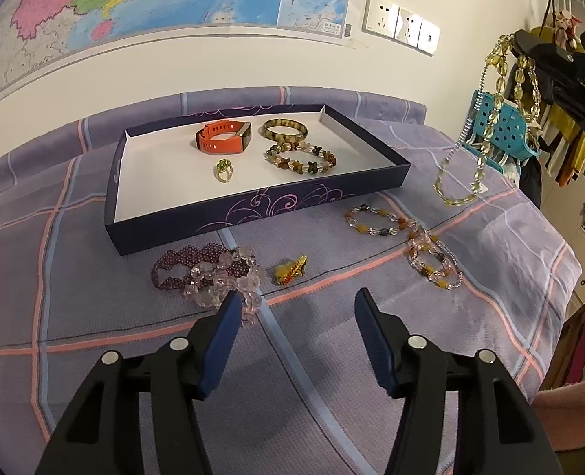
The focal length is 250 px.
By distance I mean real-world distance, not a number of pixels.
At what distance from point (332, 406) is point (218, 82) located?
1.390 ft

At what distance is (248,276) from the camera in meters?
0.162

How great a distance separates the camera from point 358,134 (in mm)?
309

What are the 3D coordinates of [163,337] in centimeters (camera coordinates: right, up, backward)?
(-7.4, -5.8, -12.3)

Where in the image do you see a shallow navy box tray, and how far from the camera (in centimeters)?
[255,209], 19.1 centimeters

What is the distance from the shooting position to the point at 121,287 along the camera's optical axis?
13.9cm

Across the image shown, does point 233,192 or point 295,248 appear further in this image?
point 233,192

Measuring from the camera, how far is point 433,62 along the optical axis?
0.458 m

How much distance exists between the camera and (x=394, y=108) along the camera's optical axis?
19.42 inches

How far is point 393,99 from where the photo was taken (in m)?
0.484

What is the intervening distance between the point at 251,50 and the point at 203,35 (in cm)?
8.4

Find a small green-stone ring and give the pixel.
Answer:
(223, 170)

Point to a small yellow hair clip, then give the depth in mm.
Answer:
(292, 272), 158 mm

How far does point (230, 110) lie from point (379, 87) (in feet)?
1.193

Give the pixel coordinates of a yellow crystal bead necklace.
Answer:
[495,103]

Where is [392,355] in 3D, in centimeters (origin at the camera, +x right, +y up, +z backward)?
(3.2, -3.9, -7.0)

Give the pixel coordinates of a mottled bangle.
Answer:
[286, 130]

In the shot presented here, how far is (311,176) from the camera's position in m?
0.253

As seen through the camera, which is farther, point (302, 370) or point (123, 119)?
point (123, 119)

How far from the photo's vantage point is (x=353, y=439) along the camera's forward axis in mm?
96

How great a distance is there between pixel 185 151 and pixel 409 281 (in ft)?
0.866

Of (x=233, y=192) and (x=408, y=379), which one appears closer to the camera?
(x=408, y=379)

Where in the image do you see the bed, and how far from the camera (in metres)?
(92, 229), 0.166 metres
